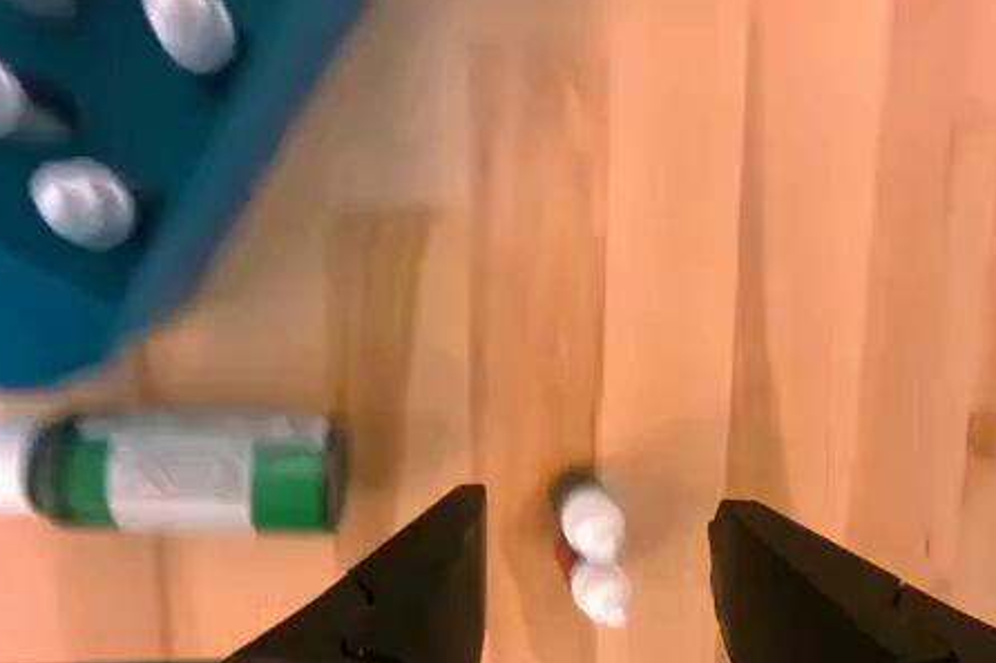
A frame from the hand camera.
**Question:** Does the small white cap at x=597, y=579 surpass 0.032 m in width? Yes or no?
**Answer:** No

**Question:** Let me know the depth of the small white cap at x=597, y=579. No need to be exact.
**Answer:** 0.21 m

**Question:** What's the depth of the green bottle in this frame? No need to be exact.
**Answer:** 0.19 m

